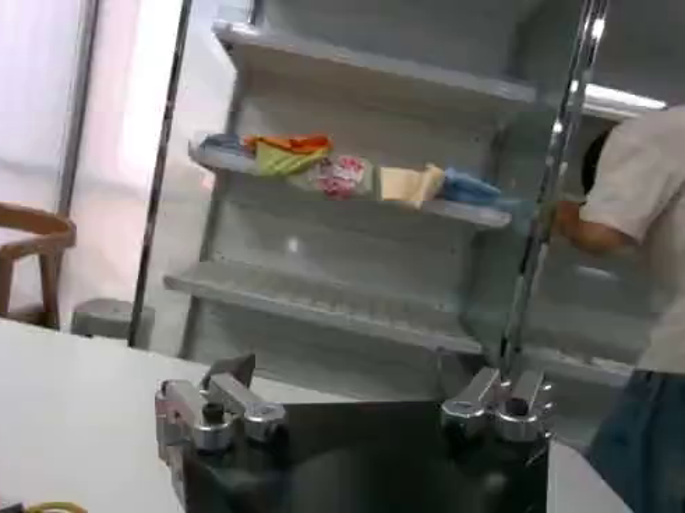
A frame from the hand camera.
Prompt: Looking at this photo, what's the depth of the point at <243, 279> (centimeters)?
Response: around 142.4 centimeters

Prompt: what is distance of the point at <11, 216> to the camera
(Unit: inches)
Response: around 66.6 inches

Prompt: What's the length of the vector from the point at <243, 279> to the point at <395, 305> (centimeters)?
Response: around 49.3 centimeters

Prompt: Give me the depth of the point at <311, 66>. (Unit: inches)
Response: around 52.3 inches

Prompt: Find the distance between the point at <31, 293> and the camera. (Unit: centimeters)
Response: around 180.5 centimeters

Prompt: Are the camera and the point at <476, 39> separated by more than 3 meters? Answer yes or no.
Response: no

